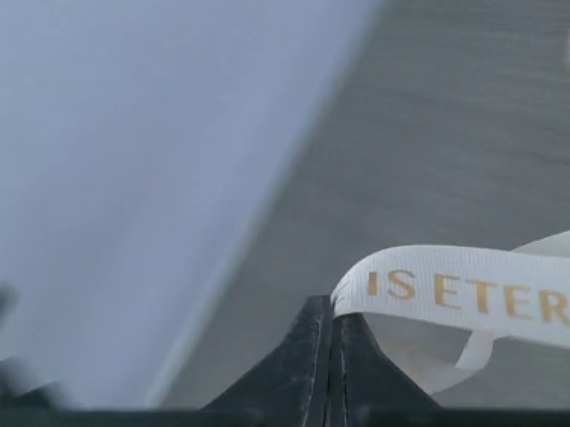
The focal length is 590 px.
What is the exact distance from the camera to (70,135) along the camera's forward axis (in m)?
0.580

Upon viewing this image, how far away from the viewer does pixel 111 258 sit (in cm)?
64.5

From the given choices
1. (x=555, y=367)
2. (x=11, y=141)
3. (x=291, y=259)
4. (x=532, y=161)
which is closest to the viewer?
(x=555, y=367)

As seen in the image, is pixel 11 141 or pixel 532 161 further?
pixel 11 141

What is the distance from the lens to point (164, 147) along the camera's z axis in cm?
64.2

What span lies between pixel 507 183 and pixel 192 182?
1.128 ft

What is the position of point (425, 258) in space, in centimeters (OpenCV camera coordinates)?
(3.5, 1.1, 14.3)

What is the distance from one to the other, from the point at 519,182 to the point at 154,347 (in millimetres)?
452

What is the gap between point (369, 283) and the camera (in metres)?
0.138

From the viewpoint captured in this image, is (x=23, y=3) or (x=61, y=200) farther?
(x=61, y=200)

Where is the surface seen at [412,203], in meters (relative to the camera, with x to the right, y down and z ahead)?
(0.120, -0.009, 0.552)

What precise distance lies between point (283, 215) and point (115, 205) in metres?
0.175

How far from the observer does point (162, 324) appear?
0.710 m

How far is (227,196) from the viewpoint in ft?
2.333

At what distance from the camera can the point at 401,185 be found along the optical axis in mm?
568

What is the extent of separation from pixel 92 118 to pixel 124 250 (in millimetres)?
145

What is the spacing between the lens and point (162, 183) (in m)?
0.655

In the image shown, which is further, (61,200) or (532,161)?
(61,200)

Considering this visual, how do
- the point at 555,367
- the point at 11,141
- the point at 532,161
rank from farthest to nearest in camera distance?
the point at 11,141, the point at 532,161, the point at 555,367

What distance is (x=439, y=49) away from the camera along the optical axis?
1.989ft

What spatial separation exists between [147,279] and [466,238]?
0.363 metres

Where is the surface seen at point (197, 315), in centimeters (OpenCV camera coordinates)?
(-9.8, 11.6, 67.9)

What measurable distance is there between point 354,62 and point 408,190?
195 millimetres
